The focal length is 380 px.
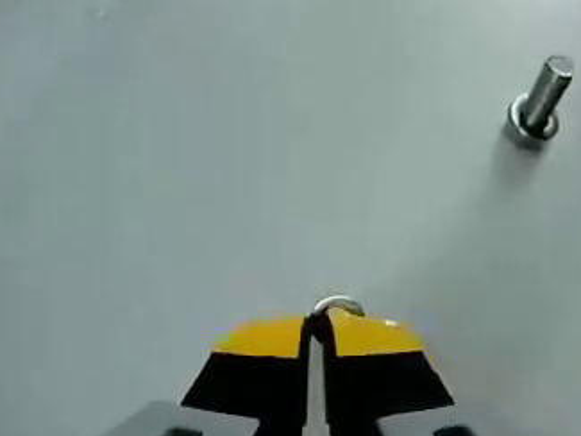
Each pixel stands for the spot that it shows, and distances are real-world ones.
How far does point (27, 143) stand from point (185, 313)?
24.3 centimetres

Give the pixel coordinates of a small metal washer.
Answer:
(340, 302)

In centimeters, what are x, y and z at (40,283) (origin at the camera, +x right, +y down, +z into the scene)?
(-19.3, 6.0, 24.5)

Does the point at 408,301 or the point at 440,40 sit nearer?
the point at 408,301

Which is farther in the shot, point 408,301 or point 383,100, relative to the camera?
point 383,100

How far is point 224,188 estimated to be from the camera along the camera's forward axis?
247mm

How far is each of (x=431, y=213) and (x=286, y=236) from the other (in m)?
0.088

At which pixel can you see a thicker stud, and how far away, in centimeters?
[538,100], 18.1 centimeters

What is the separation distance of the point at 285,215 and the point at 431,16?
210 mm

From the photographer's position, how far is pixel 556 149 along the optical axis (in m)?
0.212

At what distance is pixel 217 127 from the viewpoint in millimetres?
266

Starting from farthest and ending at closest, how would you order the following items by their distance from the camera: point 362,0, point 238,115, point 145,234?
point 362,0 > point 238,115 > point 145,234

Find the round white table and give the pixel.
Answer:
(251, 72)

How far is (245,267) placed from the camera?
226 millimetres

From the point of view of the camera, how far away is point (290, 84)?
269mm

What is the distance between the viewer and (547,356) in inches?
6.77

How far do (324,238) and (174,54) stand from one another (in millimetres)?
216

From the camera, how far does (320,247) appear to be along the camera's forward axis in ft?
0.729

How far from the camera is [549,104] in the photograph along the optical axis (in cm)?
17.8

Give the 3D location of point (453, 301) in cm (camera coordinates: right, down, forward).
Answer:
(9.0, 5.0, 19.6)
